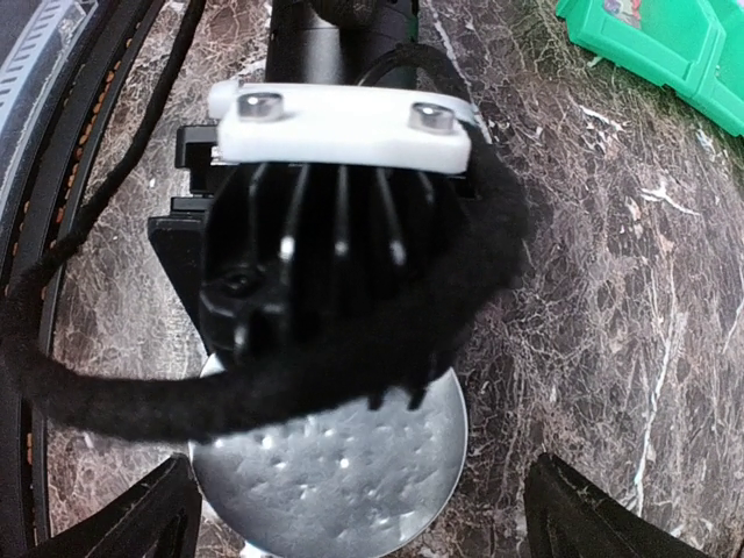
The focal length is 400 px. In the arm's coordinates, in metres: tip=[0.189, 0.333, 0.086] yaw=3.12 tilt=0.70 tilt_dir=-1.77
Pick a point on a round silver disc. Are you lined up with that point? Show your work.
Round silver disc: pixel (347, 481)
Where the gripper would land if it went straight down: (357, 472)
Error right in the picture ≈ -0.003 m
Error up in the picture ≈ -0.003 m
Picture right, in the arm's axes = (cos(yaw), sin(yaw)) = (cos(3.12), sin(3.12)) = (-1.000, 0.022)
Picture up, in the arm's axes = (-sin(yaw), cos(yaw)) = (-0.022, -1.000)
Move = error right × picture right + error up × picture up = -0.003 × (-1.000, 0.022) + (-0.003) × (-0.022, -1.000) = (0.003, 0.003) m
Target = tip + move = (0.189, 0.333) + (0.003, 0.003) = (0.192, 0.336) m
Distance to move = √(0.003² + 0.003²) = 0.004 m
Lined up (within 0.02 m)? 0.004 < 0.02, so yes
